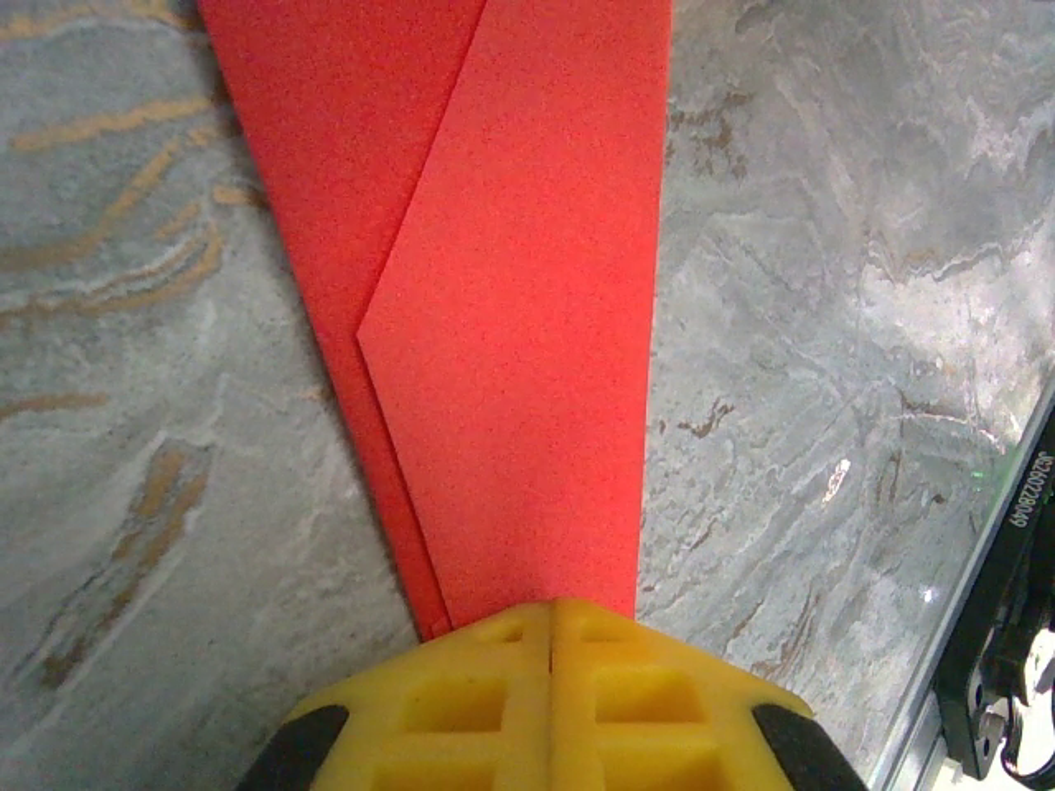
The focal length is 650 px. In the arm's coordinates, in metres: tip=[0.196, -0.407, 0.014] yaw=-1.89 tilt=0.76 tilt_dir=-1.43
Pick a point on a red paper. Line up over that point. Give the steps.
Red paper: pixel (503, 333)
Going straight down, the gripper lands at: (534, 633)
Error right in the image ≈ -0.008 m
Error up in the image ≈ 0.044 m
Image right, in the arm's axes = (cos(yaw), sin(yaw)) = (cos(-1.89), sin(-1.89)) = (-0.314, -0.949)
Image up, in the arm's axes = (-sin(yaw), cos(yaw)) = (0.949, -0.314)
Move = error right × image right + error up × image up = -0.008 × (-0.314, -0.949) + 0.044 × (0.949, -0.314) = (0.044, -0.006) m
Target = tip + move = (0.196, -0.407) + (0.044, -0.006) = (0.240, -0.413) m
Distance to move = √(0.044² + (-0.006)²) = 0.044 m
Lined up already (within 0.02 m)? 0.044 ≥ 0.02, so no
